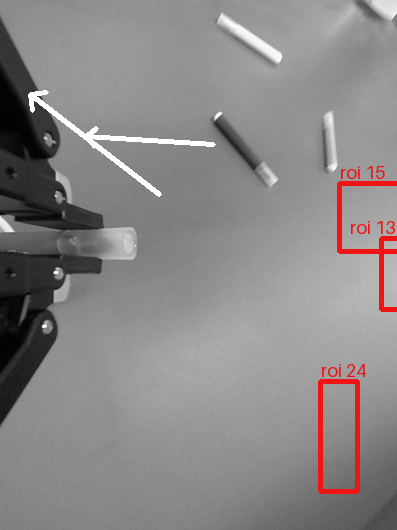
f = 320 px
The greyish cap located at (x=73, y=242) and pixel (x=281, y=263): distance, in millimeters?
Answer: ~332 millimeters
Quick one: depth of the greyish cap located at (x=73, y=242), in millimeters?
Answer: ~152 millimeters
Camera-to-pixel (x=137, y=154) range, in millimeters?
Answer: ~392 millimeters
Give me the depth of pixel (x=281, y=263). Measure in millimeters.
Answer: ~435 millimeters
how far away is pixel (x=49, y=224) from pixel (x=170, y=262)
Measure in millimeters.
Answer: ~227 millimeters
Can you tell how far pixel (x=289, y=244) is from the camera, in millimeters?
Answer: ~453 millimeters
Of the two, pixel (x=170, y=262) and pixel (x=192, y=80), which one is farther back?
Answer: pixel (x=192, y=80)
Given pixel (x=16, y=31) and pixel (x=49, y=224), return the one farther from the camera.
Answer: pixel (x=16, y=31)
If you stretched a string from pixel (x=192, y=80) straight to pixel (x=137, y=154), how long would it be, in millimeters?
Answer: ~178 millimeters
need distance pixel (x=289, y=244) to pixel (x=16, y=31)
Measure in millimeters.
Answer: ~429 millimeters
